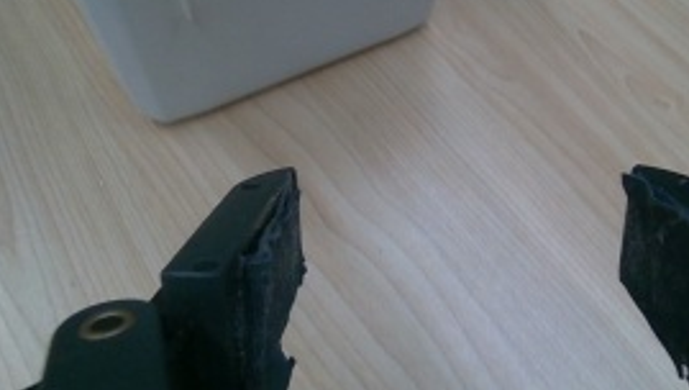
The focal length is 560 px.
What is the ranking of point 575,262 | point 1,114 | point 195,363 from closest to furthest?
point 195,363, point 575,262, point 1,114

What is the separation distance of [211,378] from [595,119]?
0.855ft

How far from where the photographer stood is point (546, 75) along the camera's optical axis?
290 millimetres

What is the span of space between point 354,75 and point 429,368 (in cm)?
14.6

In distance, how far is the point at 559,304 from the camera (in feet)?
0.761

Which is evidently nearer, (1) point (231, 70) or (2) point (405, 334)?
(2) point (405, 334)

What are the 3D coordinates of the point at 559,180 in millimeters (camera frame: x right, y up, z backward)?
(104, 7, -260)

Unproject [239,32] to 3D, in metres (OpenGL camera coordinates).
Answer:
(-0.042, 0.066, -0.228)

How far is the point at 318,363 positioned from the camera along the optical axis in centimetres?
21.8

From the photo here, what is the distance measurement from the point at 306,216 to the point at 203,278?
17.5 centimetres

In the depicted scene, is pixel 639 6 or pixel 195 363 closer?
pixel 195 363

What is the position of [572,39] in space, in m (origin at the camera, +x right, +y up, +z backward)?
(0.131, 0.089, -0.302)

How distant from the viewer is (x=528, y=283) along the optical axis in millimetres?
235

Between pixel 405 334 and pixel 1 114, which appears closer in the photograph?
pixel 405 334

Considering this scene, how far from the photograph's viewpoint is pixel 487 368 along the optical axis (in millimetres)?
219

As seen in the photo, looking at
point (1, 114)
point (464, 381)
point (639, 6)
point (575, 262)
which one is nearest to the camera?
point (464, 381)

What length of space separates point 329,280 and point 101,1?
0.425ft

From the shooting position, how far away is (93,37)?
28.3cm

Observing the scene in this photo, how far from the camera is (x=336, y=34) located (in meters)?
0.263

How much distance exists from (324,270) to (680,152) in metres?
0.193

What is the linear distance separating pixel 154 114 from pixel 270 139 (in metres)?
0.050

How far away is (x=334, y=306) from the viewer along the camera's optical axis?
0.748ft

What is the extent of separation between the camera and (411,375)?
217mm
